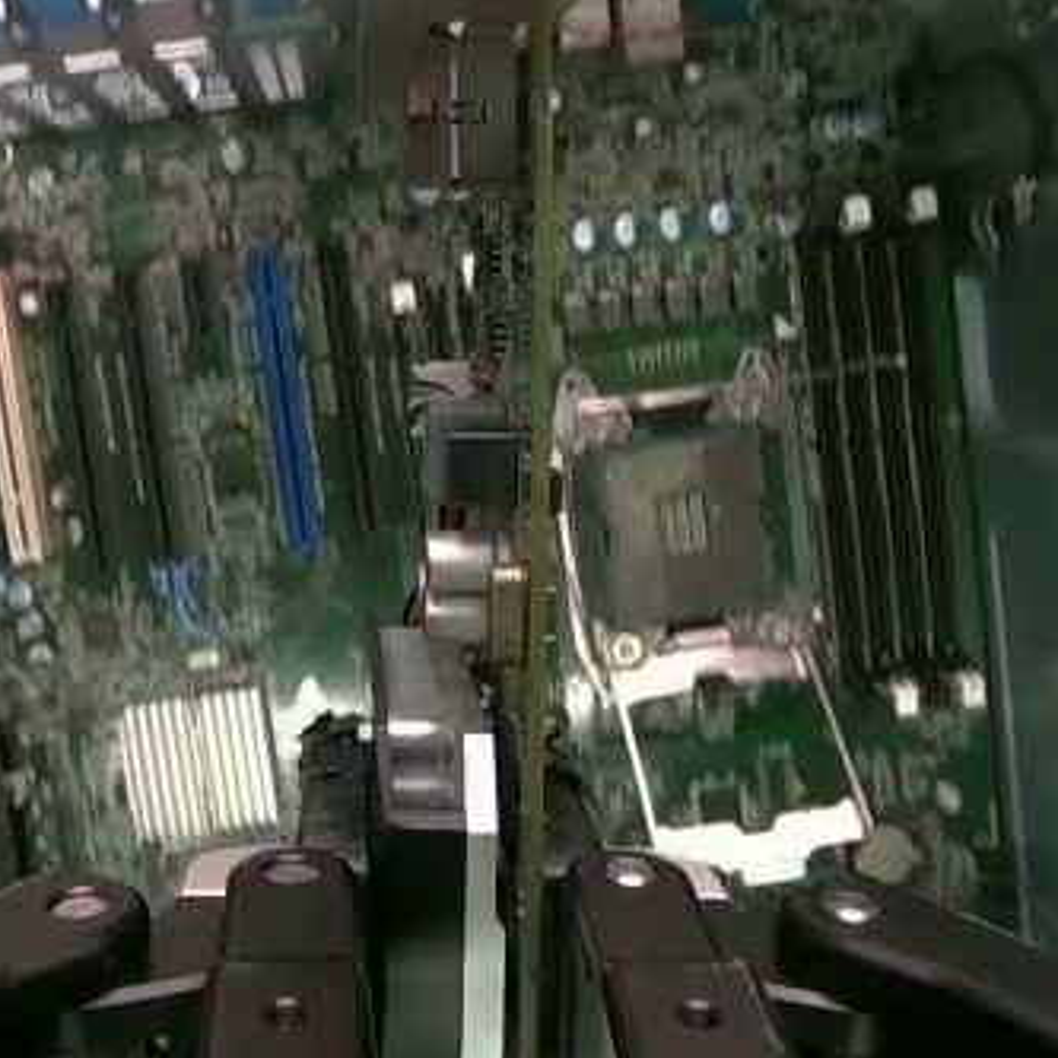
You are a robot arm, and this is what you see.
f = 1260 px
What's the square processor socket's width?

4.9 cm

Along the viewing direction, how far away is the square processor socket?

38.2 cm

